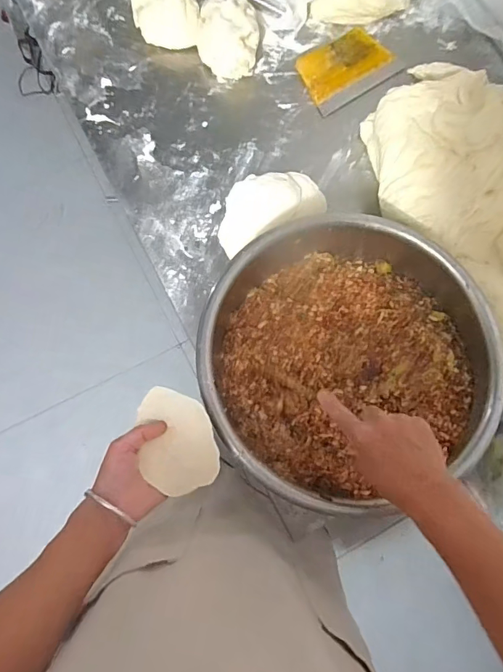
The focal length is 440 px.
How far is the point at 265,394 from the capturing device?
0.577m

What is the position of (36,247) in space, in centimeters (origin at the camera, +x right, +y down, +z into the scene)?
(-74.1, -30.4, 151.0)

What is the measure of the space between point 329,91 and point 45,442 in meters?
1.317

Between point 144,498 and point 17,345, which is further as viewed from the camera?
point 17,345

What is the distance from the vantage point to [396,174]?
701mm

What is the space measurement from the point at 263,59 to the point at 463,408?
730mm

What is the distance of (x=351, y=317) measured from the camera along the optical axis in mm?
653

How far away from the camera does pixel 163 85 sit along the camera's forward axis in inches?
32.38

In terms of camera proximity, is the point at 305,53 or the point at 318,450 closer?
the point at 318,450

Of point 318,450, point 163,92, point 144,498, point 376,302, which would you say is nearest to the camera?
point 144,498

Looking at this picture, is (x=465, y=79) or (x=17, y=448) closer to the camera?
(x=465, y=79)

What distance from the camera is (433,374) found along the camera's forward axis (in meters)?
0.602

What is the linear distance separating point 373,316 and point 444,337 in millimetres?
100

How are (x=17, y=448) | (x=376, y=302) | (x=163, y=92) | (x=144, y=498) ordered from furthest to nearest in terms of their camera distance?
(x=17, y=448)
(x=163, y=92)
(x=376, y=302)
(x=144, y=498)

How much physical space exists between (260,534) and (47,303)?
1264mm

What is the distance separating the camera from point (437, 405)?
0.599m

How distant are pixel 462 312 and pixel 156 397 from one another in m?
0.448

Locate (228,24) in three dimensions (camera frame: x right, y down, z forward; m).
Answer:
(-0.042, -0.567, 0.804)

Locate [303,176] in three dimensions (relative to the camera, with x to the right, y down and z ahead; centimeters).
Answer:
(9.0, -27.7, 76.7)

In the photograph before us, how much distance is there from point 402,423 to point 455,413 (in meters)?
0.186

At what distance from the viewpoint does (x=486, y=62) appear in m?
0.853

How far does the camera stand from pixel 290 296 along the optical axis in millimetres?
658

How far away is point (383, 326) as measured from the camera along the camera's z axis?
0.645 meters
